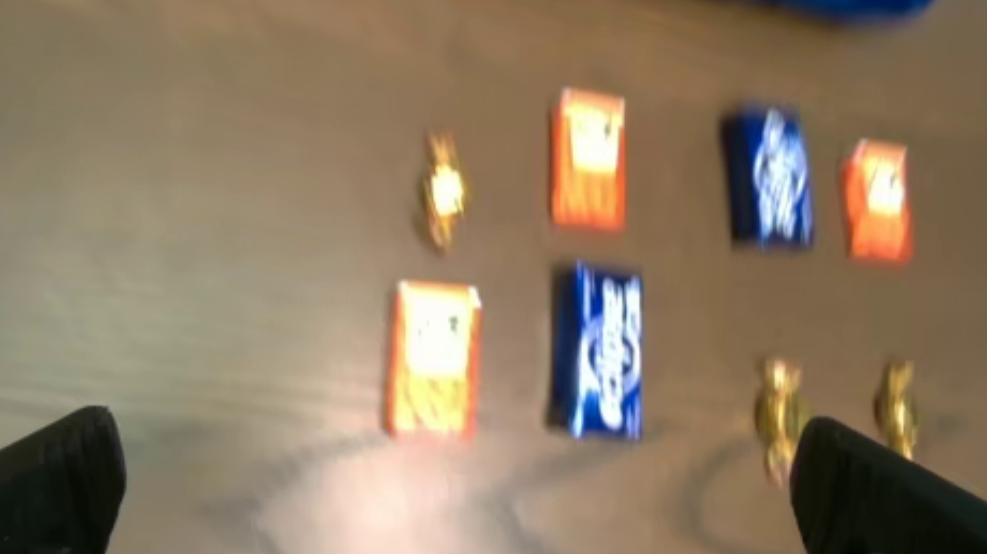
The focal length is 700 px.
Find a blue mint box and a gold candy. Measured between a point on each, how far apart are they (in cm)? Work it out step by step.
Blue mint box: at (764, 140), depth ≈ 39.5 cm
Gold candy: at (779, 415), depth ≈ 37.1 cm
Gap in the image plane ≈ 14.9 cm
Depth gap = 39.5 − 37.1 = 2.4 cm
Total distance = √(gap in the image plane² + depth gap²) = √(14.9² + 2.4²) = 15.1 cm
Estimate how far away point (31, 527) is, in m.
0.082
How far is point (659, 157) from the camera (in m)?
0.391
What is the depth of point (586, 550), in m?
0.320
